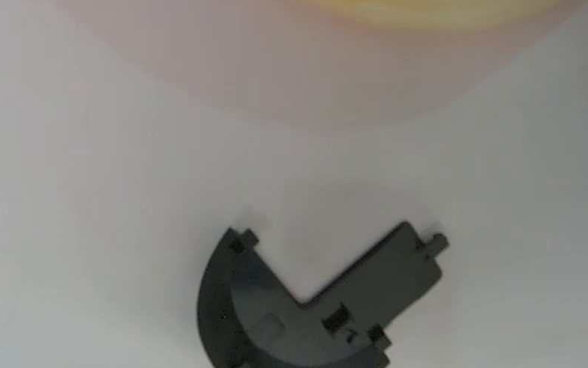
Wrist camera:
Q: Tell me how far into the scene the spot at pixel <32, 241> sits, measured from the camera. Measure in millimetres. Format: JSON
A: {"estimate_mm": 101}
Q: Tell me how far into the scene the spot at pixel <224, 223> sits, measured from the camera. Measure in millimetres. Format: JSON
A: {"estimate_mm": 113}
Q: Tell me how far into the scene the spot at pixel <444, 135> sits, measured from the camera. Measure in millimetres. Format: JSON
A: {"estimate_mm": 123}
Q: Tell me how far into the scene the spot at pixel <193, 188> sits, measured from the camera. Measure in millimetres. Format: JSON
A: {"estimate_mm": 108}
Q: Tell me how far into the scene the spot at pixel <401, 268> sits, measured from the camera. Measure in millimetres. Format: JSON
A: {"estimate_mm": 130}
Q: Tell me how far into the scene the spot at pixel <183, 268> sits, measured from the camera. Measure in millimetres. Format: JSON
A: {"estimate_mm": 114}
